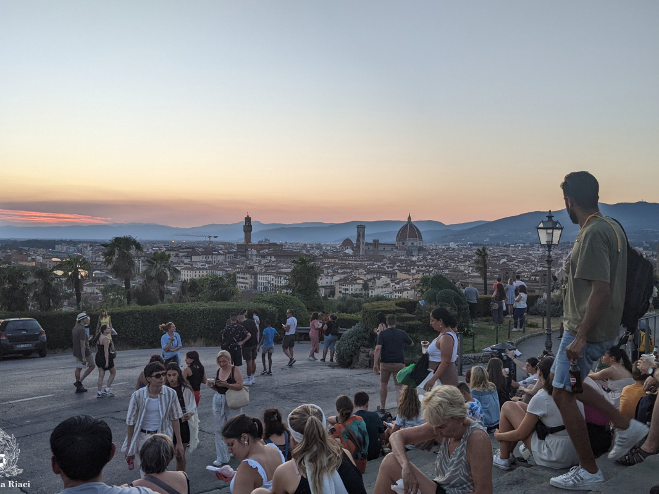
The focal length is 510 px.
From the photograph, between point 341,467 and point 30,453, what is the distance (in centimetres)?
512

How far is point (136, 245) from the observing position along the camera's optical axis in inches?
1375

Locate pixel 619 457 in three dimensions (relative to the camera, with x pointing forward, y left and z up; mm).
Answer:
(4226, -2386, -1738)

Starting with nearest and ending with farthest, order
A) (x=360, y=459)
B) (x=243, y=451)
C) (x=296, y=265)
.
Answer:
(x=243, y=451) → (x=360, y=459) → (x=296, y=265)

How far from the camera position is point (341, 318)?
24.9 metres

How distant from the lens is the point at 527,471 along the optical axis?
430 centimetres

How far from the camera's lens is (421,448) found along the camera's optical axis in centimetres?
576

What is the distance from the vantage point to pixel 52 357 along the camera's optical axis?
54.6 ft

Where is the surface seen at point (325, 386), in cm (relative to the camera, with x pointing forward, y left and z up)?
(1034, 8, -282)

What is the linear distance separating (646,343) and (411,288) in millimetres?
68364

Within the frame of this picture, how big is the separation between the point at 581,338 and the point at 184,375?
4.90 m

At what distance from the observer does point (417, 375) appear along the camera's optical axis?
6.18 metres

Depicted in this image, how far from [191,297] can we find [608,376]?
3601 cm

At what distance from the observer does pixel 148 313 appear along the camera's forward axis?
2065 centimetres

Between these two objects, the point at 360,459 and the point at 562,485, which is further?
the point at 360,459

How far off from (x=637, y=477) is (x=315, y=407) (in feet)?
7.70

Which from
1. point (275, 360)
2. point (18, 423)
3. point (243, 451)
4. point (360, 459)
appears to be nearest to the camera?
point (243, 451)

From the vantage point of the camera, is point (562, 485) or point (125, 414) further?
point (125, 414)

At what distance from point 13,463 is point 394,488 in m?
5.25

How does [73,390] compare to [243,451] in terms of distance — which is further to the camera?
[73,390]

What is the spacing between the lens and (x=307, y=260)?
1461 inches

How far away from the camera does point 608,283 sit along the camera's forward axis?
120 inches

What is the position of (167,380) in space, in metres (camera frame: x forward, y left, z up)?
(5.72, 1.81, -1.50)
